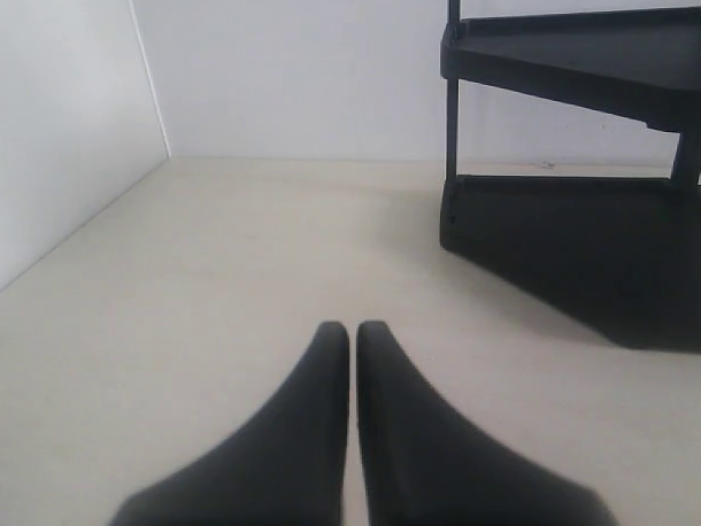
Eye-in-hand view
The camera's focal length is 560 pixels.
Taking pixel (336, 397) as the reference, pixel (287, 277) is farther away by 16.7 in.
Looking through the camera, pixel (421, 55) is about 25.3 in away.
The image puts pixel (86, 408) at a depth of 15.6 in.
Seen from the camera, pixel (46, 87) lies at a depth of 22.6 in.
The depth at pixel (54, 512) is 12.9 in.
